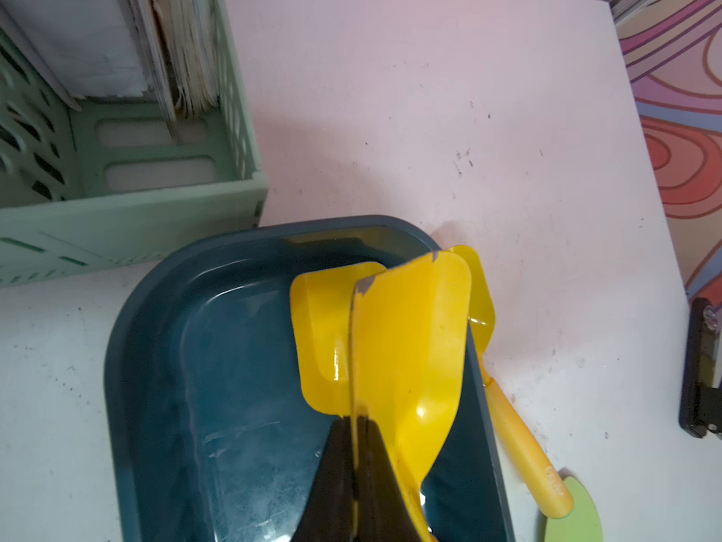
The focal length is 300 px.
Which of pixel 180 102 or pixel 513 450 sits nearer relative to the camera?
pixel 180 102

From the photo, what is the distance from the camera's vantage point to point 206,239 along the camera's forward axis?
0.398ft

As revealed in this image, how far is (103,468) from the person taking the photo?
5.93 inches

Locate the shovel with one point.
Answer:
[408, 352]

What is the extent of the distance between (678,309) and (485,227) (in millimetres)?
305

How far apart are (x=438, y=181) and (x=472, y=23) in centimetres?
16.7

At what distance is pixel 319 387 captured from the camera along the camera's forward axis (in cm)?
17.8

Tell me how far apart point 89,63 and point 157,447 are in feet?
0.56

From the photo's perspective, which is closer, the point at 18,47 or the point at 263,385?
the point at 18,47

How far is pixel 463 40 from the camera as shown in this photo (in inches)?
11.40

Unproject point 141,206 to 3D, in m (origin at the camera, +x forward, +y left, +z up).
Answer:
(0.096, 0.072, 0.020)

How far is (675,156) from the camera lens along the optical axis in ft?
1.40

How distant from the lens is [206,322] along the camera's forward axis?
0.17m

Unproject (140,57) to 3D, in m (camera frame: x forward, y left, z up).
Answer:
(0.143, 0.109, 0.098)

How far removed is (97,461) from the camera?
0.15 m

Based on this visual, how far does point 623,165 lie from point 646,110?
0.15 metres

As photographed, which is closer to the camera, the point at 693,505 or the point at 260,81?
the point at 260,81

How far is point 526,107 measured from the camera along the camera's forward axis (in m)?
0.31
